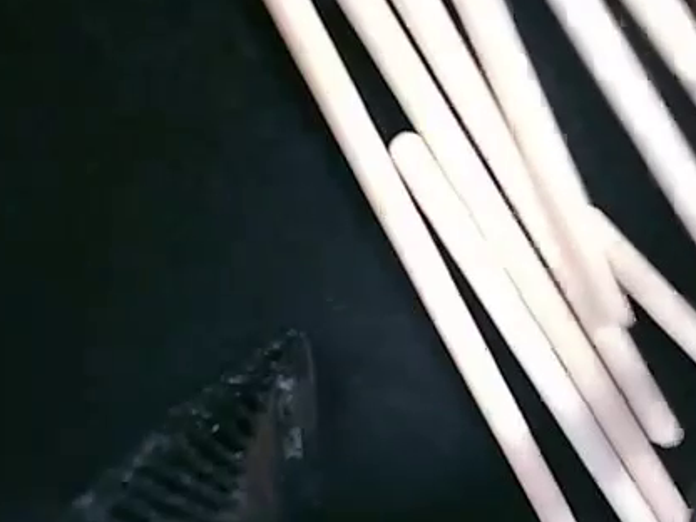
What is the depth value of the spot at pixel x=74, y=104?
0.113 m.

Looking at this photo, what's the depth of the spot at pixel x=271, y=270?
0.124 m.

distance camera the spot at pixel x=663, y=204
0.124 m.

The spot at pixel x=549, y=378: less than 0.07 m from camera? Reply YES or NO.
NO.

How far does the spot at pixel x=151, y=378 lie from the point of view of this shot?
0.129 m.

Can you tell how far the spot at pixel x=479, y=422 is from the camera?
0.136 m.

